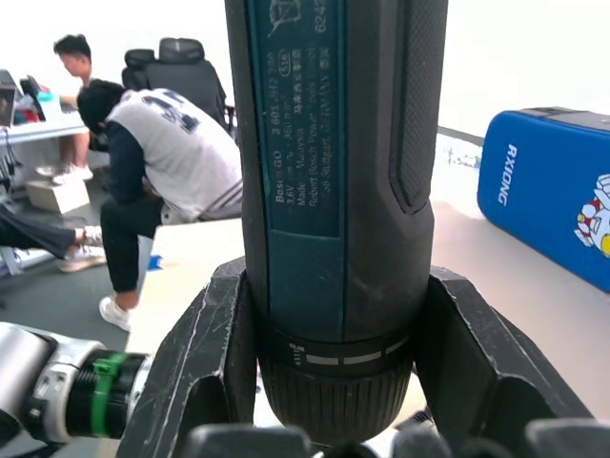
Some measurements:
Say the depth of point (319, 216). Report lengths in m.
The z-distance from the camera to point (319, 216) is 0.060 m.
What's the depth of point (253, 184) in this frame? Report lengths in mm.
The distance from the camera to point (253, 184) is 64 mm.
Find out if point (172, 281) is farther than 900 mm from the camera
No
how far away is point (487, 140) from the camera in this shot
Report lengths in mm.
The camera sees point (487, 140) at a depth of 640 mm.
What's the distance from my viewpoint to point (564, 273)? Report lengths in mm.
Point (564, 273) appears at a camera distance of 522 mm.
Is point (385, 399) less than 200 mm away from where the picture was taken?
Yes
